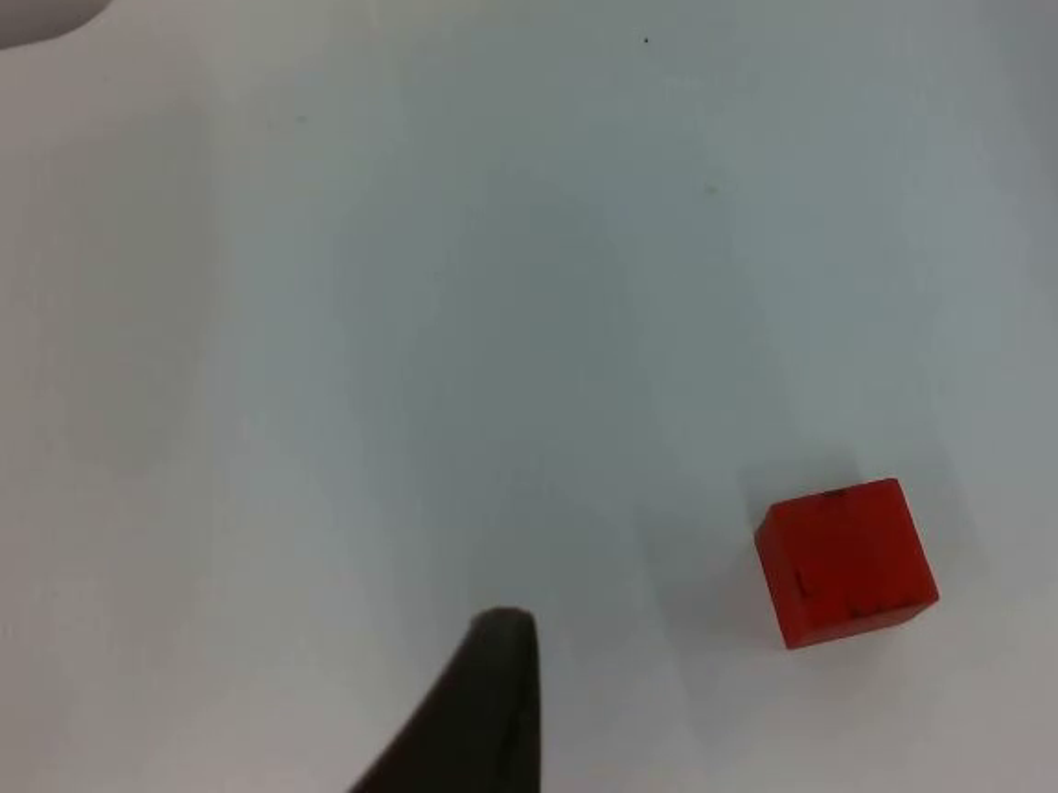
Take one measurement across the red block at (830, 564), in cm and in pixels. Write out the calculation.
True span ~ 6.1 cm
Endpoints: (767, 583), (918, 540)
Apparent span = sqrt((918 - 767)**2 + (583 - 540)**2) = 157 px
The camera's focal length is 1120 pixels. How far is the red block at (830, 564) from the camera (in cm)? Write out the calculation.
Depth = focal length * true span / apparent span = 1120 * 6.1 / 157 = 43.5 cm
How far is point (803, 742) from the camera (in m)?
0.436
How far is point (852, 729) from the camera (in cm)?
43.8
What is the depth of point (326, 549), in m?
0.469
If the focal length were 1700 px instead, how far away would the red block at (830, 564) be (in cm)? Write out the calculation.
Depth = focal length * true span / apparent span = 1700 * 6.1 / 157 = 66.1 cm
